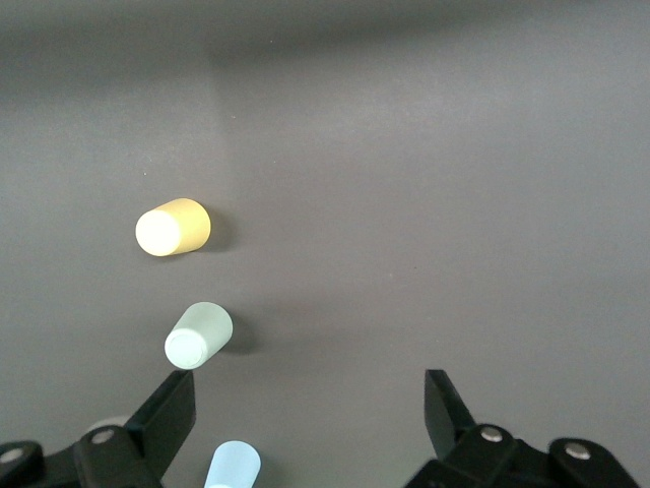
Operator: How far away from the viewer does the spot at pixel (633, 381) sit, in inches? Roughly is fine.
Robot: 23
Operator: What's the range from the camera to the spot at pixel (241, 73), in inches? Roughly is fine.
Robot: 21
Operator: Is the spot at pixel (401, 458) at less than 10 inches from the camera?
Robot: Nope.
